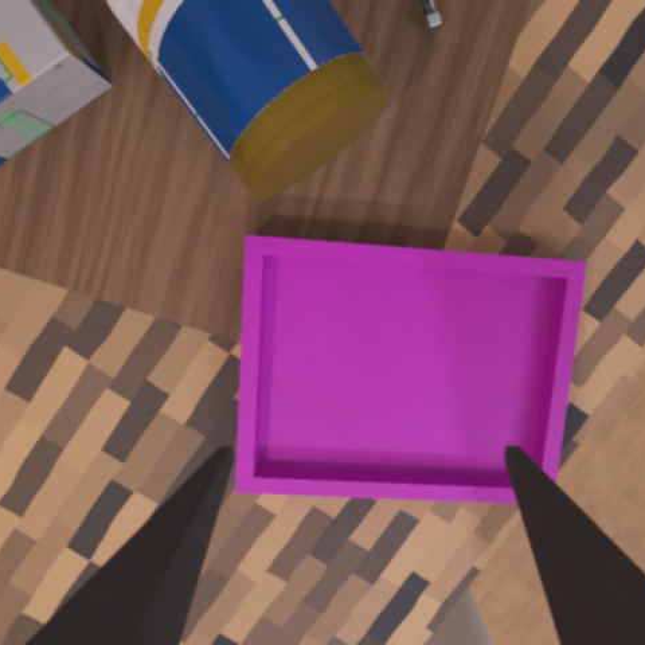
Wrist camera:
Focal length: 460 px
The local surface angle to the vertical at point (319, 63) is 69°.
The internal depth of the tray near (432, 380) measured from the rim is 0.01 m.
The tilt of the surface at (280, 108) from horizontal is 11°.
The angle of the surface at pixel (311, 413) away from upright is 90°.
